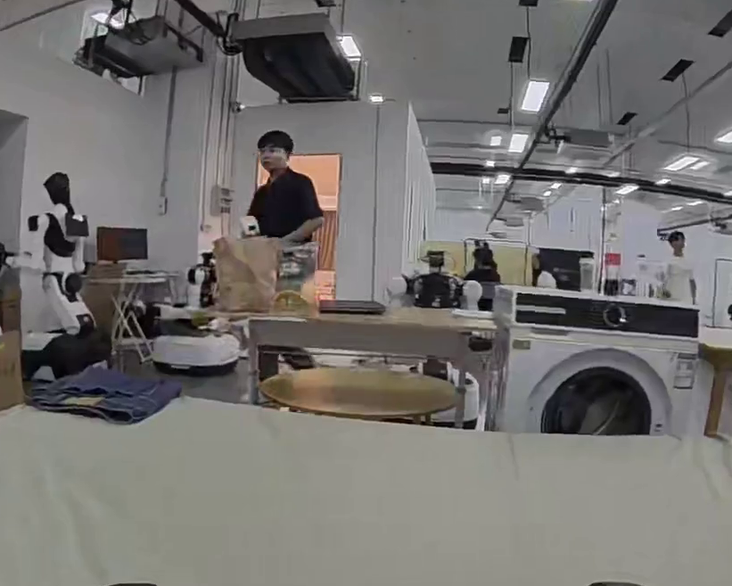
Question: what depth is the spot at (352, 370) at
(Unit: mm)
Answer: 2202 millimetres

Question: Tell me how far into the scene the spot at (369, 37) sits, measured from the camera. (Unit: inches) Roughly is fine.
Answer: 333 inches

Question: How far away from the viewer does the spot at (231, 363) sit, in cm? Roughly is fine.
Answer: 405 centimetres

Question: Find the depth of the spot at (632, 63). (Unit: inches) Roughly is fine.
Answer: 318 inches

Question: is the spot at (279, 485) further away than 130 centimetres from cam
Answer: no

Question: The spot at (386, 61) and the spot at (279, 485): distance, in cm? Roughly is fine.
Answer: 947 centimetres

